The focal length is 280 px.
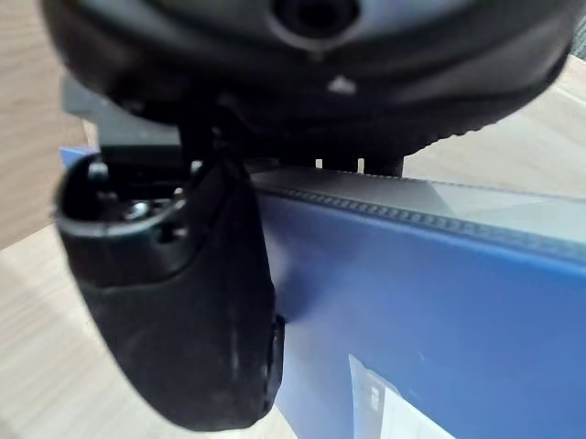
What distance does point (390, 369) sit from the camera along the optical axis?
7.6 cm

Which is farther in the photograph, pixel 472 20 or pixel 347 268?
pixel 347 268

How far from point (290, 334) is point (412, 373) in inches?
1.60

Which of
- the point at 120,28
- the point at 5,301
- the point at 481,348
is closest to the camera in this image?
the point at 120,28

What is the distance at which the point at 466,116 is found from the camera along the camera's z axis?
0.200ft

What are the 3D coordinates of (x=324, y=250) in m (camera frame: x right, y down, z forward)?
(0.007, 0.007, 0.071)

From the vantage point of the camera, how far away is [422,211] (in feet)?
0.192

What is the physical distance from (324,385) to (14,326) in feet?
1.158

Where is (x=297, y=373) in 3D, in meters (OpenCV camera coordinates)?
(-0.001, 0.057, 0.106)

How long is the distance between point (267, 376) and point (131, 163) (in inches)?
2.65

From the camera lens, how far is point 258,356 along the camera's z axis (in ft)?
0.243

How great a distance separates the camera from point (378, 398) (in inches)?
3.18

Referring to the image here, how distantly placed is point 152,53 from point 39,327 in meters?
0.365

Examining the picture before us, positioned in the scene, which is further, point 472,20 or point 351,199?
point 351,199

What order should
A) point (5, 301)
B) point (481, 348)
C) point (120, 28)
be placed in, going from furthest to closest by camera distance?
point (5, 301) → point (481, 348) → point (120, 28)

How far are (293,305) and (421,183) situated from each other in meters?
0.053

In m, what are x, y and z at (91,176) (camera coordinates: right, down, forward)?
(-0.042, -0.009, 0.055)

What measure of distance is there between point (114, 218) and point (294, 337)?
0.069 meters

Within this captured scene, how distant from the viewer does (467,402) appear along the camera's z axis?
69 millimetres

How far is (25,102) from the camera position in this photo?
0.284 m

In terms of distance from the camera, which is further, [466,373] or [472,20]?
[466,373]

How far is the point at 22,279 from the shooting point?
1.018ft

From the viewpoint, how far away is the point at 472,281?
5.4 cm
